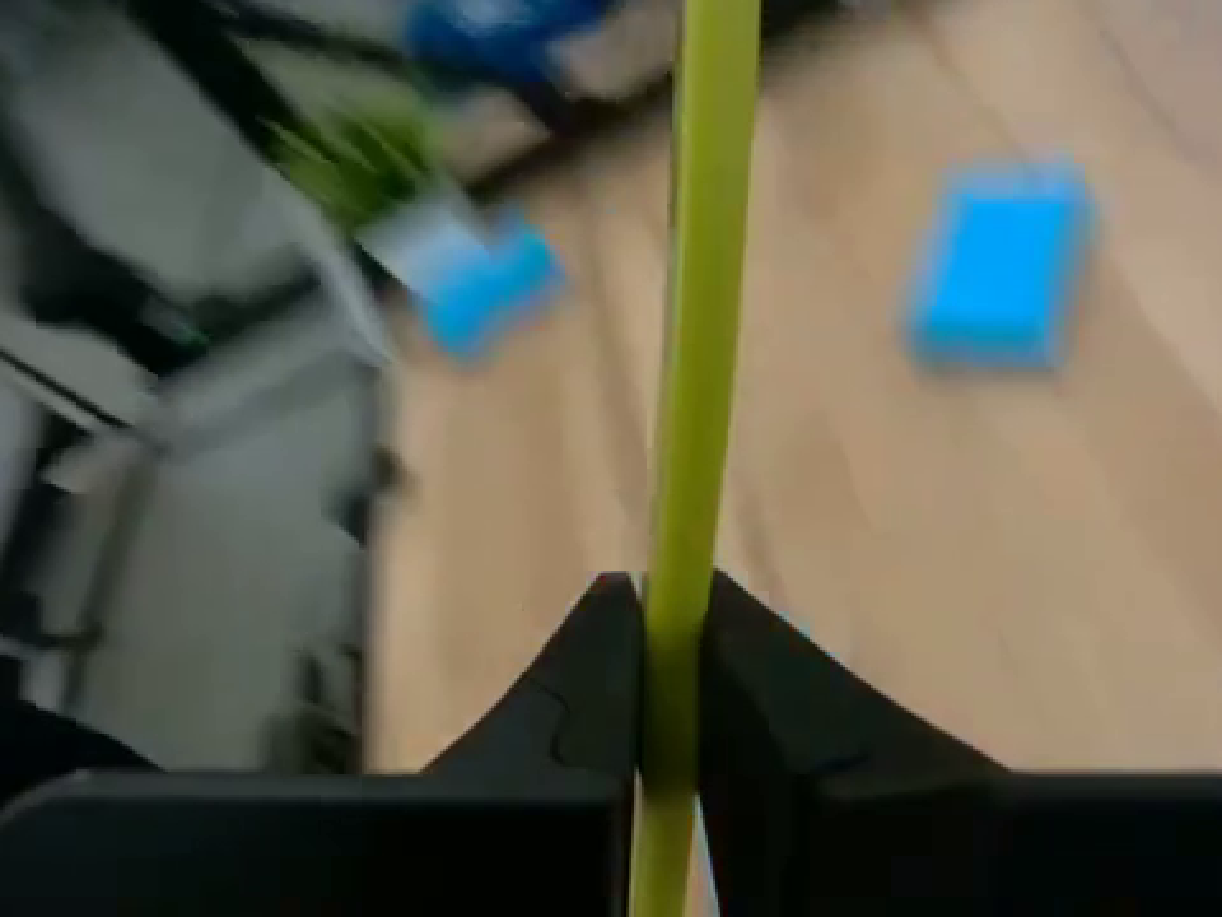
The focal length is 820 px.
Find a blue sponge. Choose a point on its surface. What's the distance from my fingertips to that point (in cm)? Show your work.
Where the fingertips would meet: pixel (647, 604), depth ≈ 10.9 cm
Blue sponge: pixel (1014, 220), depth ≈ 38.7 cm
Forward = object depth − fingertip depth = 38.7 − 10.9 = 27.8 cm
Right of the fingertips ≈ 20.2 cm
Down from the fingertips ≈ -13.5 cm
Total distance = √(forward² + right² + down²) = √(27.8² + 20.2² + (-13.5)²) = 36.9 cm
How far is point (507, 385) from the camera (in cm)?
53.7
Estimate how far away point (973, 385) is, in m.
0.371
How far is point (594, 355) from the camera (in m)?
0.510
